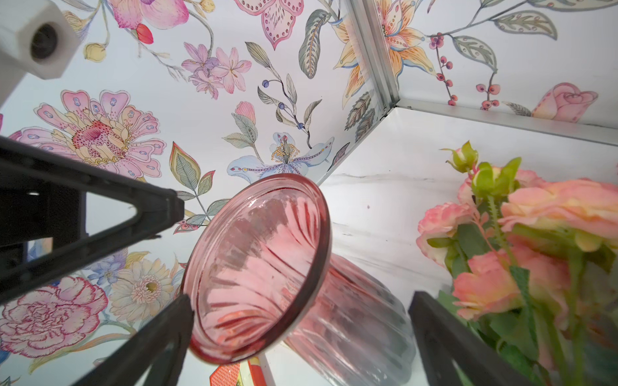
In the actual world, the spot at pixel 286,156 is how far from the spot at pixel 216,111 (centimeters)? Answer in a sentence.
The vector from the spot at pixel 286,156 to the spot at pixel 216,111 has a length of 15.8 cm.
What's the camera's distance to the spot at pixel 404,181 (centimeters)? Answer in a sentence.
From the viewpoint of this photo, the spot at pixel 404,181 is 35.1 cm away.
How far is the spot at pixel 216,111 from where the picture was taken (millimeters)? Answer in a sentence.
The camera sees the spot at pixel 216,111 at a depth of 362 mm.
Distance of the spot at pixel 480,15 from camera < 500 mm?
yes
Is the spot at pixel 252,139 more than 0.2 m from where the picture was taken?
yes
